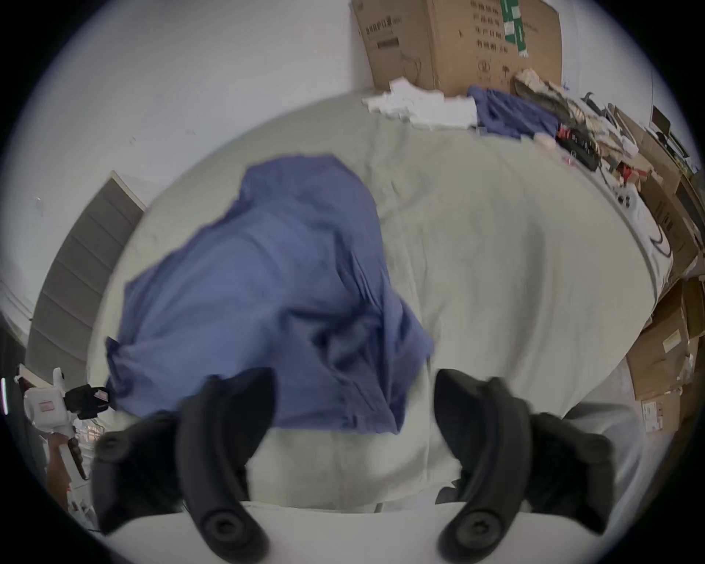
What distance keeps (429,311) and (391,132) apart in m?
0.37

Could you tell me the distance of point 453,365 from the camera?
5.70 inches

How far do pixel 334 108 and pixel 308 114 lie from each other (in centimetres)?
9.7

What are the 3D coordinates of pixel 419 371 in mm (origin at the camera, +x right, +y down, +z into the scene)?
(58, 76, 164)

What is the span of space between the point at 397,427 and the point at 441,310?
0.10m

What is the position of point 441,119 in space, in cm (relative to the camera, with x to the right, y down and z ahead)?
(18.3, -33.6, 31.8)

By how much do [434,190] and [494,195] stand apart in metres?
0.08

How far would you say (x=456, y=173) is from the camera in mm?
246

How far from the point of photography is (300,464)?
13.0cm

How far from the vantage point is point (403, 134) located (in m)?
0.33

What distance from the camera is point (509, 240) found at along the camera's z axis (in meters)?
0.18

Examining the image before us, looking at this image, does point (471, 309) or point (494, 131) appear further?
point (494, 131)

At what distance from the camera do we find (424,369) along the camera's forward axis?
0.16 metres

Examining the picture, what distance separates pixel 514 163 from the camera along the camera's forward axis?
238 mm

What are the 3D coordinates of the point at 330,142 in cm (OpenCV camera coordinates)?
(-4.5, -29.5, 37.4)

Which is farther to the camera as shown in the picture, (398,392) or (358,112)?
(358,112)

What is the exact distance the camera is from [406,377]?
163mm

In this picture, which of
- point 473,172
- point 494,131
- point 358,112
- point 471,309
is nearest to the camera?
point 471,309

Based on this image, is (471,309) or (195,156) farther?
(195,156)

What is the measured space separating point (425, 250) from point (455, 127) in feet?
1.12

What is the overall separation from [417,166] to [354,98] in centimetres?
61.2

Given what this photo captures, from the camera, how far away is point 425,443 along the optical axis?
123mm

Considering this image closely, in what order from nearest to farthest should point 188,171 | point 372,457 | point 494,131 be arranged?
point 372,457 → point 494,131 → point 188,171
